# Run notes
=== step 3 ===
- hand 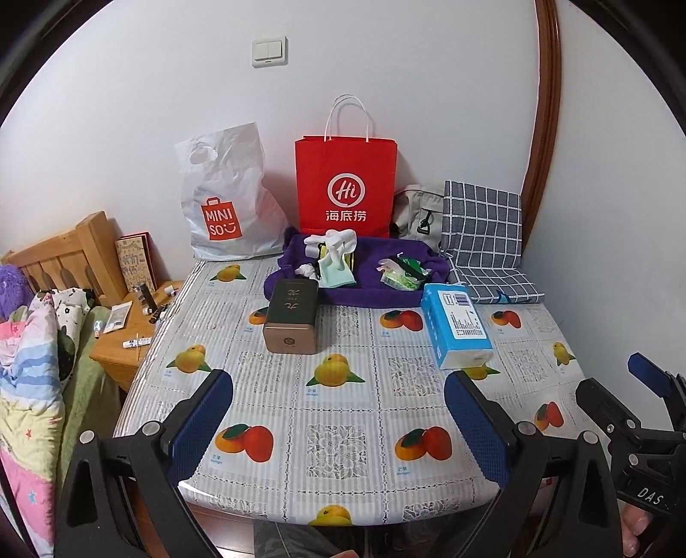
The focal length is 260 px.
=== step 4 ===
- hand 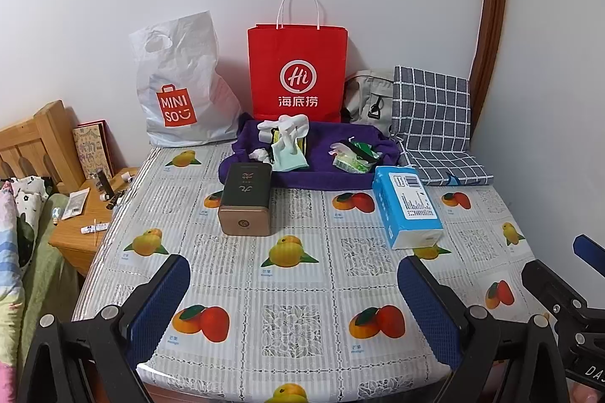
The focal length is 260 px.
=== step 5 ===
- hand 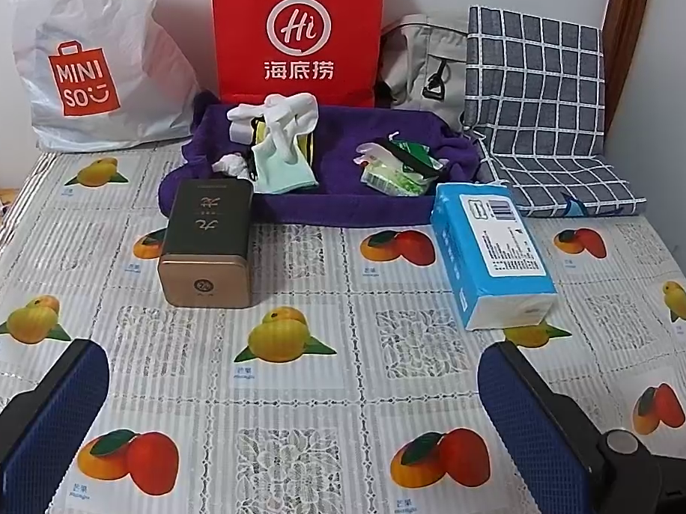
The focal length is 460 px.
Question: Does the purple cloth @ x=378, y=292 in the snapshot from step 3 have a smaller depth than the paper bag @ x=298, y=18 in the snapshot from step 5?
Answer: Yes.

